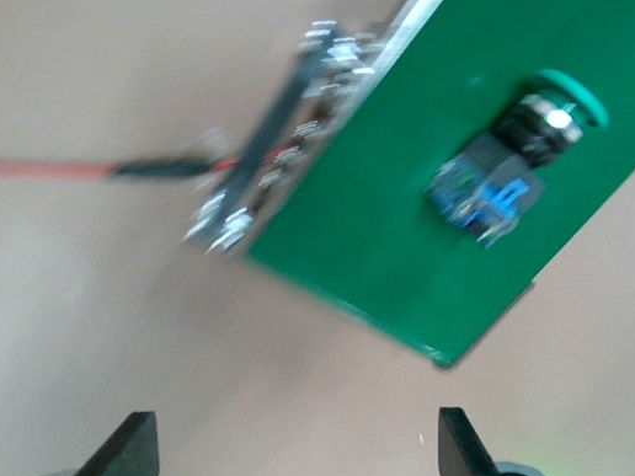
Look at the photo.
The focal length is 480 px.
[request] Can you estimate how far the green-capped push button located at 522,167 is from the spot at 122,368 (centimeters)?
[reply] 28.9
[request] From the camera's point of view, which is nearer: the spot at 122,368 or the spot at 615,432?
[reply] spot at 122,368
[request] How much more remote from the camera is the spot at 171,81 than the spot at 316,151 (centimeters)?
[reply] 4.2
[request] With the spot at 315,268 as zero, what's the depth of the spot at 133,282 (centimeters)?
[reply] 6.1
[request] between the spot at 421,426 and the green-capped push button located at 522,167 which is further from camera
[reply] spot at 421,426
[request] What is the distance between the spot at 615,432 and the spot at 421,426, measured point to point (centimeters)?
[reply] 21.7
